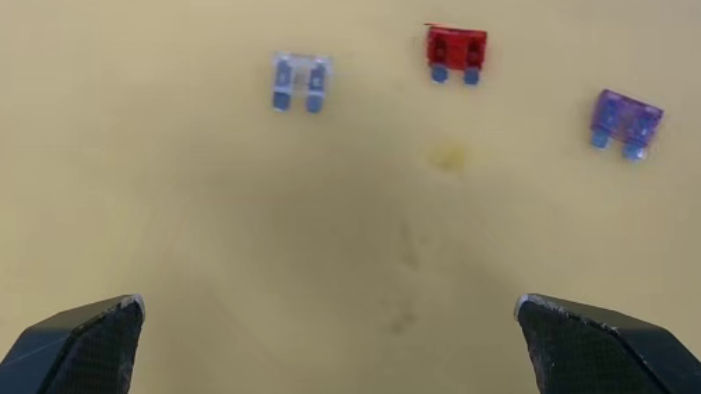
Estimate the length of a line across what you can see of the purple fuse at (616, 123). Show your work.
Physical size ≈ 1.8 cm
Endpoints: (592, 114), (652, 137)
Size in the image = √((652 − 592)² + (137 − 114)²) = 64 px
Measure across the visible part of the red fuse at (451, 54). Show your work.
Physical size ≈ 1.8 cm
Endpoints: (426, 52), (485, 58)
Size in the image = √((485 − 426)² + (58 − 52)²) = 59 px
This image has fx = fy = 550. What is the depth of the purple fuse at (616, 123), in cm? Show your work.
Depth = focal length × physical size ÷ size in the image = 550 × 1.8 ÷ 64 = 15.5 cm
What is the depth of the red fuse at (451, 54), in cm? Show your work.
Depth = focal length × physical size ÷ size in the image = 550 × 1.8 ÷ 59 = 16.8 cm
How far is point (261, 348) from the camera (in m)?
0.13
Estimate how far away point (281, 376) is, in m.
0.13
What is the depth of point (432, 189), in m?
0.15
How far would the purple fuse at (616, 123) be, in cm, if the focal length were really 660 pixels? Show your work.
Depth = focal length × physical size ÷ size in the image = 660 × 1.8 ÷ 64 = 18.6 cm
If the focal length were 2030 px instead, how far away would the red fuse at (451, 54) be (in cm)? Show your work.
Depth = focal length × physical size ÷ size in the image = 2030 × 1.8 ÷ 59 = 61.9 cm
